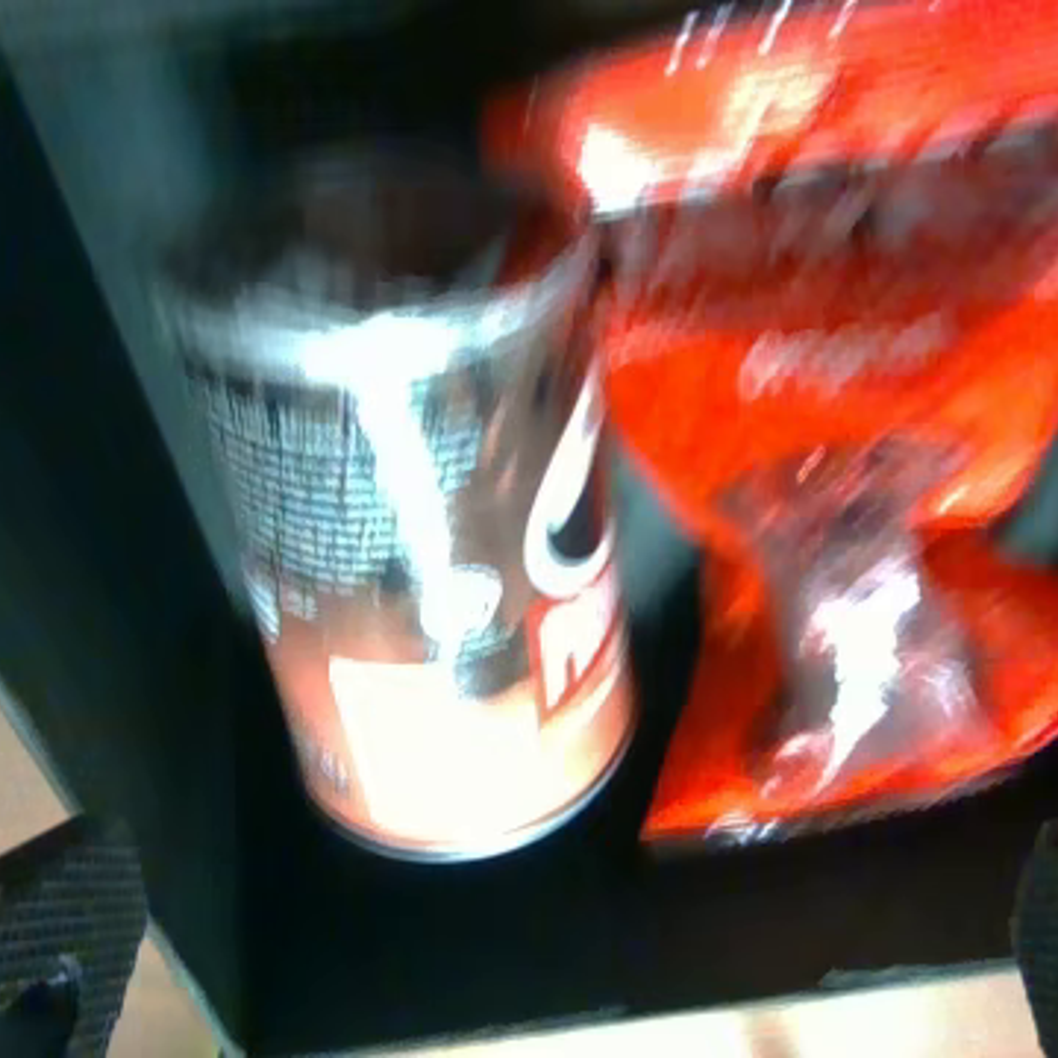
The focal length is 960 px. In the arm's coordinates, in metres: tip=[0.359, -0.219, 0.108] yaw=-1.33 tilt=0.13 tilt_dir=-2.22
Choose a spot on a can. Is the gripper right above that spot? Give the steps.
Can: pixel (371, 307)
Where the gripper would land: (538, 593)
Offset right in the picture: about -0.020 m
Offset up in the picture: about 0.042 m
Picture right, in the arm's axes = (cos(yaw), sin(yaw)) = (cos(-1.33), sin(-1.33)) = (0.238, -0.971)
Picture up, in the arm's axes = (-sin(yaw), cos(yaw)) = (0.971, 0.238)
Move = offset right * picture right + offset up * picture up = -0.020 * (0.238, -0.971) + 0.042 * (0.971, 0.238) = (0.036, 0.029) m
New position = tip + move = (0.359, -0.219) + (0.036, 0.029) = (0.395, -0.190) m
Distance to move = sqrt(0.036^2 + 0.029^2) = 0.046 m
Lined up (within 0.02 m)? 0.046 >= 0.02, so no
